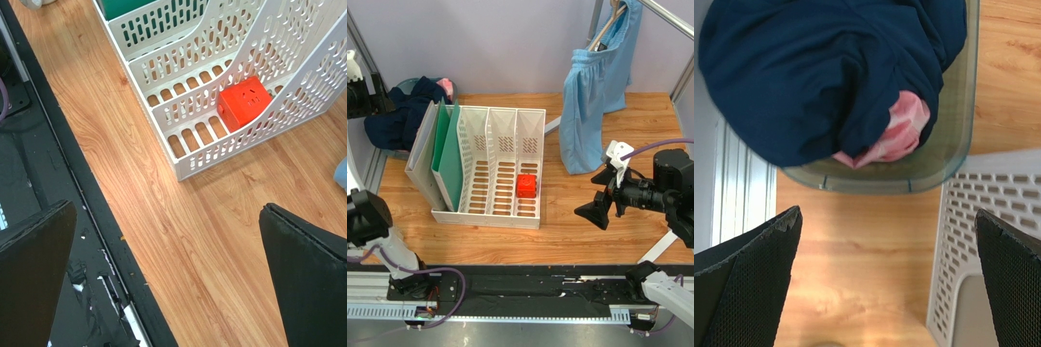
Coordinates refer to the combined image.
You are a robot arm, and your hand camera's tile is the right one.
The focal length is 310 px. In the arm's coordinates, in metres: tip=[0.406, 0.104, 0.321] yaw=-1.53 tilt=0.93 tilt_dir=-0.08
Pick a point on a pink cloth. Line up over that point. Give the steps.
Pink cloth: at (902, 126)
Going straight down, the gripper lands at: (856, 198)
Error right in the image ~ 0.046 m
Error up in the image ~ 0.084 m
Image right, in the arm's axes = (cos(yaw), sin(yaw)) = (cos(-1.53), sin(-1.53)) = (0.041, -0.999)
Image up, in the arm's axes = (-sin(yaw), cos(yaw)) = (0.999, 0.041)
Move = error right * image right + error up * image up = 0.046 * (0.041, -0.999) + 0.084 * (0.999, 0.041) = (0.086, -0.043) m
Goal = tip + move = (0.406, 0.104) + (0.086, -0.043) = (0.492, 0.061) m
Length of the move = sqrt(0.086**2 + (-0.043)**2) = 0.096 m
Lined up to begin with (within 0.02 m)? 0.096 >= 0.02, so no
